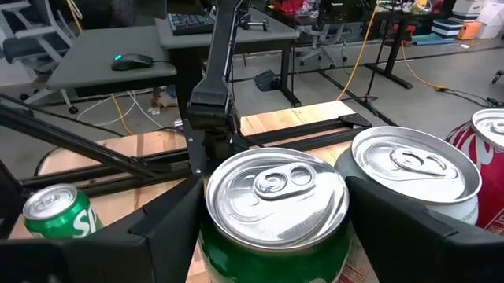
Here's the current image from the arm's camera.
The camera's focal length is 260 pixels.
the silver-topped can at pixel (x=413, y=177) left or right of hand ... right
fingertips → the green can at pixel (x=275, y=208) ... 2.0 centimetres
